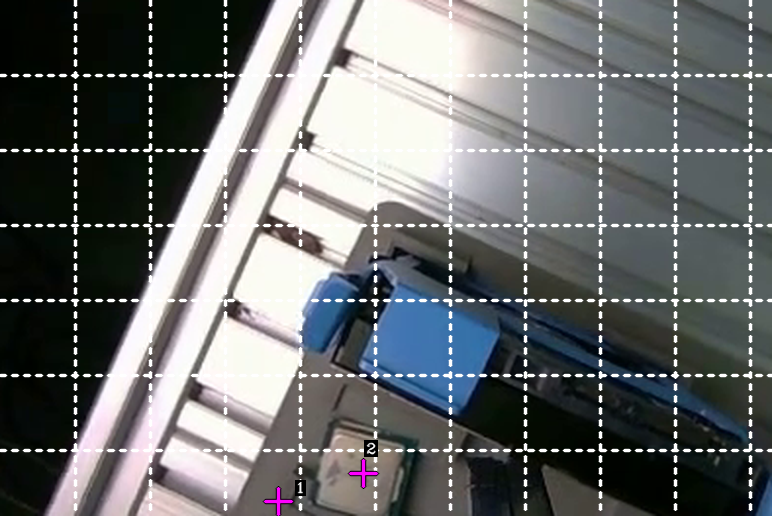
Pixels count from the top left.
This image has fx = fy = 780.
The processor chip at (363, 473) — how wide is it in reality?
3.7 cm

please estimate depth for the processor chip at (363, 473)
31.1 cm

